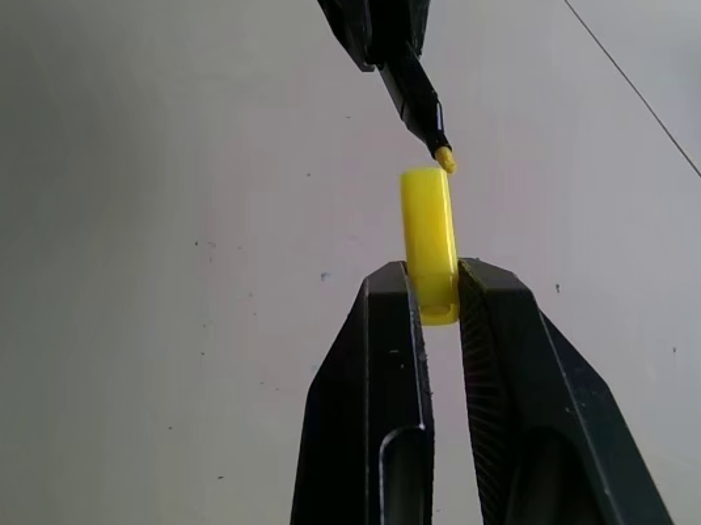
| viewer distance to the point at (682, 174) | 28.6 cm |
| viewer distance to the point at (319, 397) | 6.5 cm |
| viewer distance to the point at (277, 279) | 20.6 cm |
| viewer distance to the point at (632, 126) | 30.8 cm |
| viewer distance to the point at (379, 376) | 6.5 cm |
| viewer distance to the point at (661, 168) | 28.7 cm |
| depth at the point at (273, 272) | 20.8 cm |
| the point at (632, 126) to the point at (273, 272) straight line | 24.1 cm |
